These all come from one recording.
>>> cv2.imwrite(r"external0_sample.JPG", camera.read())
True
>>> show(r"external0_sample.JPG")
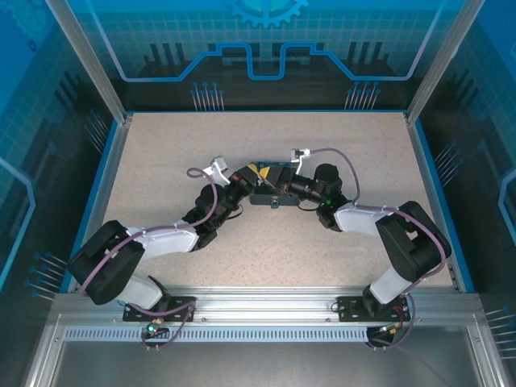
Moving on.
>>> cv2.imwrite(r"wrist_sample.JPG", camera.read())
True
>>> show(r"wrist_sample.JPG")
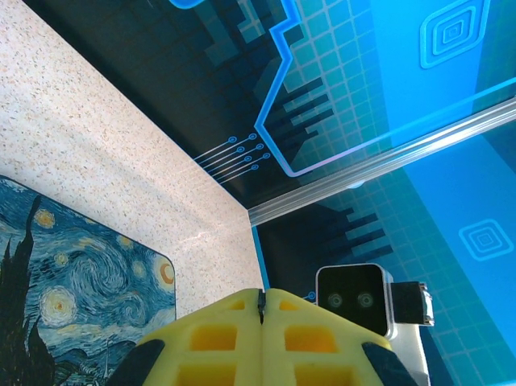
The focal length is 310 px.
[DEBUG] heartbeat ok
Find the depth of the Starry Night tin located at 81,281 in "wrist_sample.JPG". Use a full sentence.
From where the picture was taken, the Starry Night tin located at 81,281 in "wrist_sample.JPG" is about 20.2 cm away.
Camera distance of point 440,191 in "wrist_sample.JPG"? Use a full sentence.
The depth at point 440,191 in "wrist_sample.JPG" is 72.1 cm.
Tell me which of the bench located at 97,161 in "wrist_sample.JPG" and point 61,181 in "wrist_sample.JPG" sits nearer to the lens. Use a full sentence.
Of the bench located at 97,161 in "wrist_sample.JPG" and point 61,181 in "wrist_sample.JPG", the shallower in depth is point 61,181 in "wrist_sample.JPG".
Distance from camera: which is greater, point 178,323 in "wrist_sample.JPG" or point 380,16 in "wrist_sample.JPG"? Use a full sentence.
Looking at point 178,323 in "wrist_sample.JPG" and point 380,16 in "wrist_sample.JPG", the one further back is point 380,16 in "wrist_sample.JPG".
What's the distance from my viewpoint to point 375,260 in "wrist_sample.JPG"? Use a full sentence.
The photo places point 375,260 in "wrist_sample.JPG" at a depth of 71.5 cm.
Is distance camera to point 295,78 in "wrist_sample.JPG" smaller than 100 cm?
yes
